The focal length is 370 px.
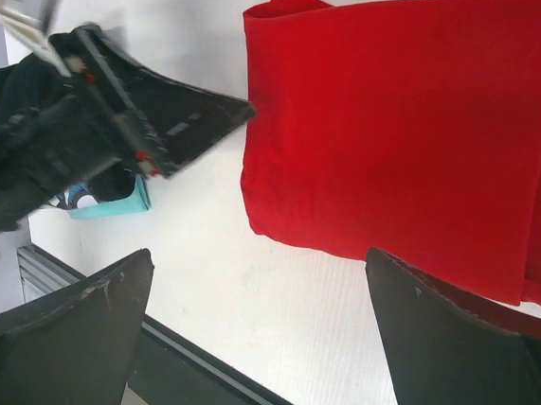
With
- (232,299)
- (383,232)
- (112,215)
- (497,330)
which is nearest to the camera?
(497,330)

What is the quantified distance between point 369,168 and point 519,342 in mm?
215

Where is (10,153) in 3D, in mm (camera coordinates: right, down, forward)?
(-171, -32, 238)

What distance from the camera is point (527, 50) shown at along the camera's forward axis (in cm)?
21.2

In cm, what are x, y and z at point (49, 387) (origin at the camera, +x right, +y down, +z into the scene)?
(-4.7, 4.0, 7.6)

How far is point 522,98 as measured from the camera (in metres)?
0.217

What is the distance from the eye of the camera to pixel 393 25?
0.797ft

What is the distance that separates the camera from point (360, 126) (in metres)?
0.269

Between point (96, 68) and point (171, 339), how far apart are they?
416mm

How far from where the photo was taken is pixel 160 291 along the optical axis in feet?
1.681

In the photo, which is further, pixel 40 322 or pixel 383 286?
pixel 383 286

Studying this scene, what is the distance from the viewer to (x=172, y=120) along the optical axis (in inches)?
9.57

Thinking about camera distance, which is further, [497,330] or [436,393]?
[436,393]

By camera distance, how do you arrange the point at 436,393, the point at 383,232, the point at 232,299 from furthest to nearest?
the point at 232,299 > the point at 383,232 > the point at 436,393

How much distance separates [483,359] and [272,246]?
310mm

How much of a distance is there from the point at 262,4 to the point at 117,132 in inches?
6.75

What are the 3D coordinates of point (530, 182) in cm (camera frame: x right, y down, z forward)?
(15.4, -1.2, 22.1)

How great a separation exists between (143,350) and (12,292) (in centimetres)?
47.6

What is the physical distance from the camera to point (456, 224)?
9.58 inches

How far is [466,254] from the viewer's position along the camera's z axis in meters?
0.242

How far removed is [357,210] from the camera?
0.280 meters

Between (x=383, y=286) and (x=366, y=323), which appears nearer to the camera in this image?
(x=383, y=286)

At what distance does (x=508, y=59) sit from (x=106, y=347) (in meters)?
0.249
